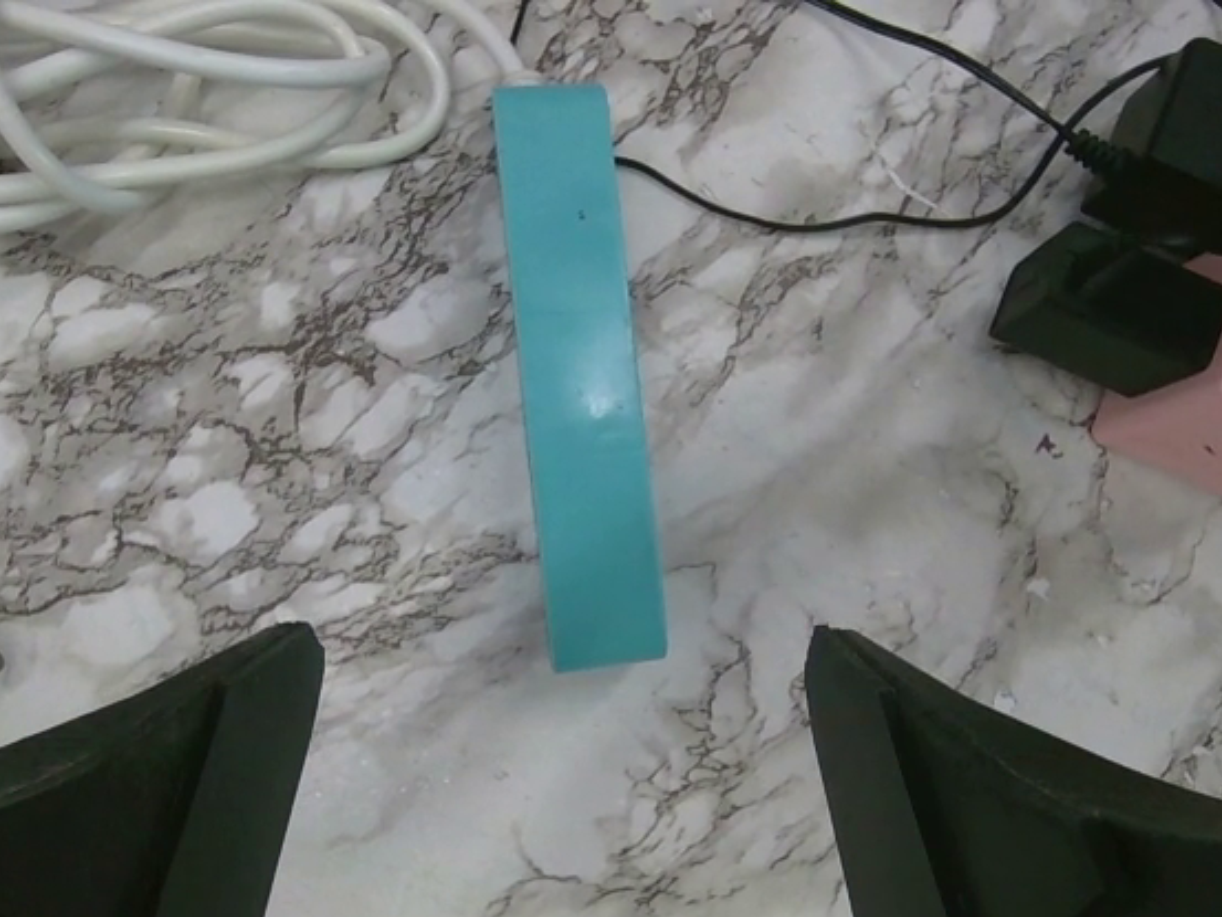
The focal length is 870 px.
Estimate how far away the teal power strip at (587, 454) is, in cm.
22.9
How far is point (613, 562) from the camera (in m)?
0.23
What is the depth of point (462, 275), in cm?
27.4
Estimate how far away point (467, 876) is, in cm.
26.8
